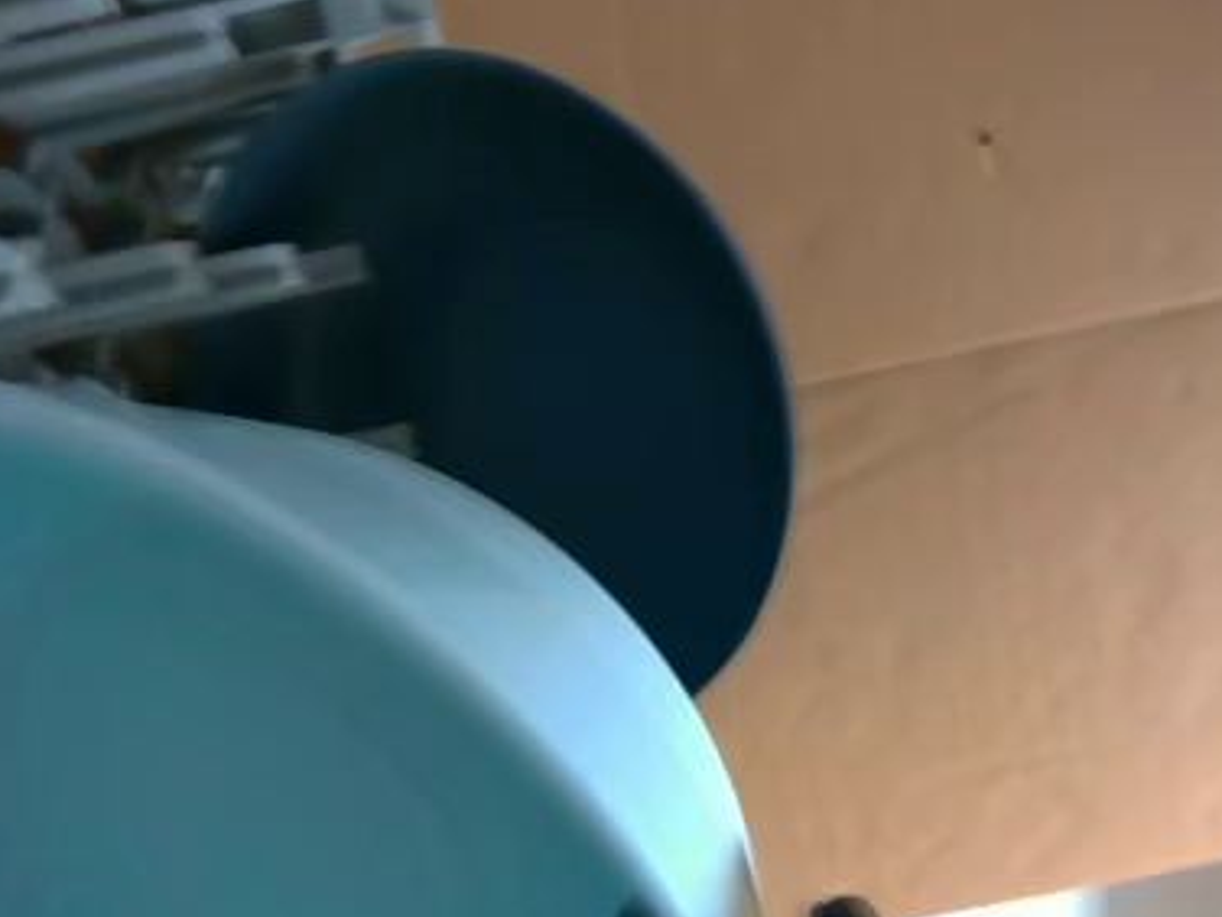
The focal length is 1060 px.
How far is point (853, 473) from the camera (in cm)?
67.2
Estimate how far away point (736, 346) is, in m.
0.29
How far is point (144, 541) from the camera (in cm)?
10.9
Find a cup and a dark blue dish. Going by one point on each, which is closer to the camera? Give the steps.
Cup: at (131, 772), depth ≈ 12.2 cm
Dark blue dish: at (557, 349), depth ≈ 31.5 cm
Comparison: 12.2 < 31.5
Closer to the camera: cup
